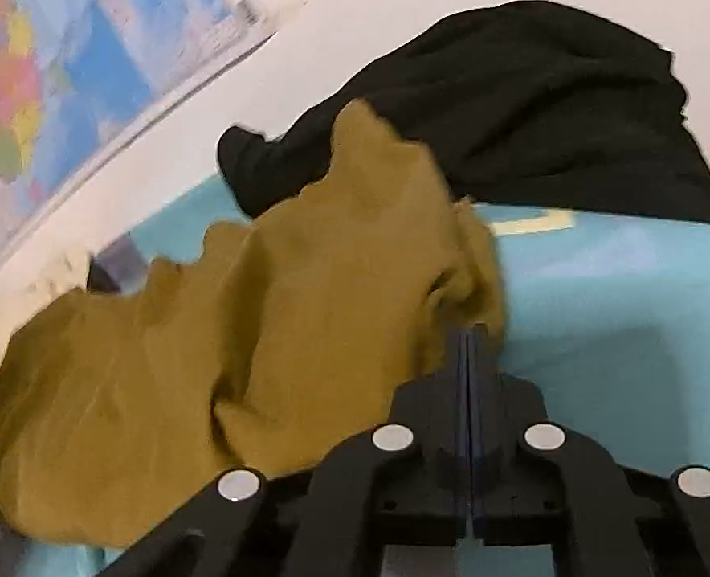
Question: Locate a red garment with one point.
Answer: Not in the image.

